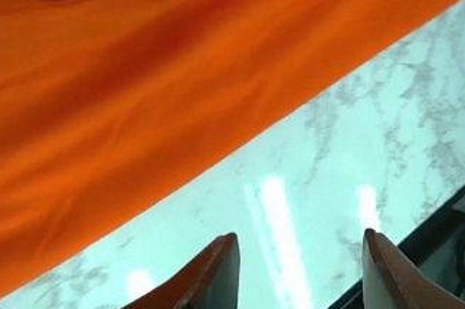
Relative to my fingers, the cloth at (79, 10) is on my left.
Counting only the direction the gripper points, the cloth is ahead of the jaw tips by 8 cm.
